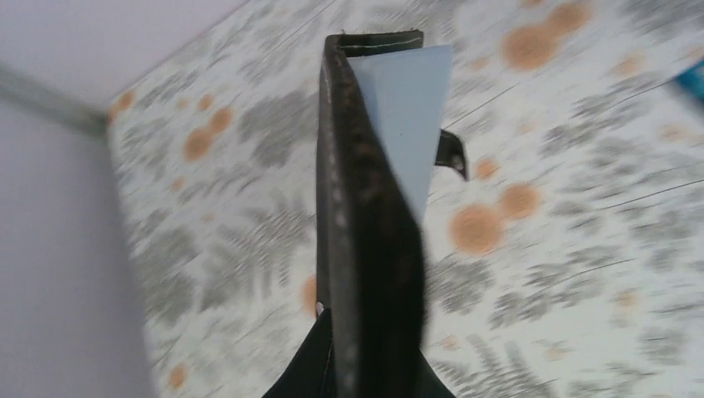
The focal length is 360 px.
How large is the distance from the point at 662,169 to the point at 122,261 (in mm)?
548

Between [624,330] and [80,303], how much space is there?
1.631 feet

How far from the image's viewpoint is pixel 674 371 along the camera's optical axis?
0.765 feet

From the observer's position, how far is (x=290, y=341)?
1.065 ft

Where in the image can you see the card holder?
(366,240)

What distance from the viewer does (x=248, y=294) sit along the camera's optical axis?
350mm

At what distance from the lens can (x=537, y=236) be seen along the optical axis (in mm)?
280

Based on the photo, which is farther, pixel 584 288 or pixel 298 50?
pixel 298 50

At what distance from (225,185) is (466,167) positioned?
0.253 metres

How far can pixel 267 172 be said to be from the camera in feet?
1.244

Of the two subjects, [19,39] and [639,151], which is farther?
[19,39]

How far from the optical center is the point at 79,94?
0.477 meters

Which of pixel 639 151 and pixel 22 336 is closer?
pixel 639 151

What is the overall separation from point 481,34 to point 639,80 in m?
0.134

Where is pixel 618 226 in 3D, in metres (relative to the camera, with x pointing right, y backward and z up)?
(0.196, -0.263, -0.021)

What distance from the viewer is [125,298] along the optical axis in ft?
1.371

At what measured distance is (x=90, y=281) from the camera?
0.400m

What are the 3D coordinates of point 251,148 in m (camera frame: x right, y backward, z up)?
(-0.113, -0.395, 0.055)
